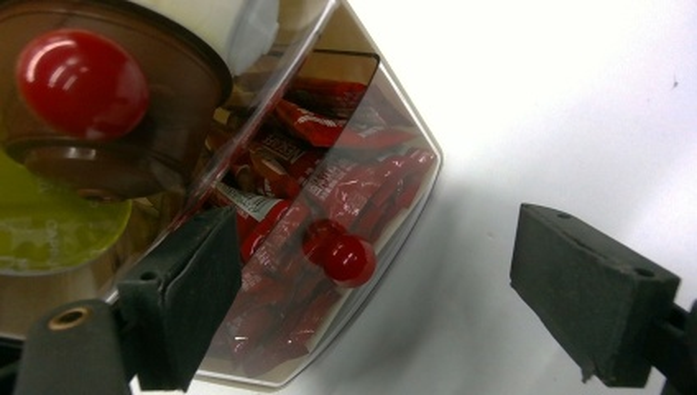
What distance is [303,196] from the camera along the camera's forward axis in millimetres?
118

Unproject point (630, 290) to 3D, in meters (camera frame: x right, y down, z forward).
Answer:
(0.048, 0.016, 0.060)

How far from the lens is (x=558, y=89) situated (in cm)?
16.8

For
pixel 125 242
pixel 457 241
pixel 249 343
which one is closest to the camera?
pixel 125 242

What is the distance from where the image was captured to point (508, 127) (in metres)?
0.173

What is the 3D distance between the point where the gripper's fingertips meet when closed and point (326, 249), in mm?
19

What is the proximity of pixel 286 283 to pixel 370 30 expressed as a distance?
23.7cm

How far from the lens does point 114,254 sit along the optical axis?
0.324ft

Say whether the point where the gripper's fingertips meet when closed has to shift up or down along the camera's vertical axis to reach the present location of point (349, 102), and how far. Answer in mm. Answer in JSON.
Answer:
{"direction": "up", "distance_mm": 42}

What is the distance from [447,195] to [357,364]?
89 mm

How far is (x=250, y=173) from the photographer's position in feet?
0.427

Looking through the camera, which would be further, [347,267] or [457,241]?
[457,241]

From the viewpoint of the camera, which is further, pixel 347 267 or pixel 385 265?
pixel 385 265

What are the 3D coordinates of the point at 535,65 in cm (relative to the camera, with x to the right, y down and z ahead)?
(9.6, -6.8, 18.2)

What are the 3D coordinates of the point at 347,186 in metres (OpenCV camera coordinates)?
(0.000, -0.004, 0.128)

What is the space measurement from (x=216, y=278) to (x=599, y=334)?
3.08 inches

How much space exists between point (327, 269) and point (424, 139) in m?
0.069

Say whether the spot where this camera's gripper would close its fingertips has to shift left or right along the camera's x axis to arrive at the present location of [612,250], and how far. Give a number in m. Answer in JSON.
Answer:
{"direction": "right", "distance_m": 0.042}

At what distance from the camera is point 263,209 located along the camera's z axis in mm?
121

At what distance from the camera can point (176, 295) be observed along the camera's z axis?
0.209 ft

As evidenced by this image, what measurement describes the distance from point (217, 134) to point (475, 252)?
113 mm

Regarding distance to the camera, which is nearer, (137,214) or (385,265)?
(137,214)

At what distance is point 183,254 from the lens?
0.228 feet

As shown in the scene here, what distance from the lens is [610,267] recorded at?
0.209ft

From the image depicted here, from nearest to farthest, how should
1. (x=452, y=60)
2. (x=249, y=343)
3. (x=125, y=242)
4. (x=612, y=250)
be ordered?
(x=612, y=250), (x=125, y=242), (x=249, y=343), (x=452, y=60)

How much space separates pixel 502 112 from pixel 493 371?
0.393 feet

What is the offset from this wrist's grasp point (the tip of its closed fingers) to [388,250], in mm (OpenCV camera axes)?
(10, 19, 61)
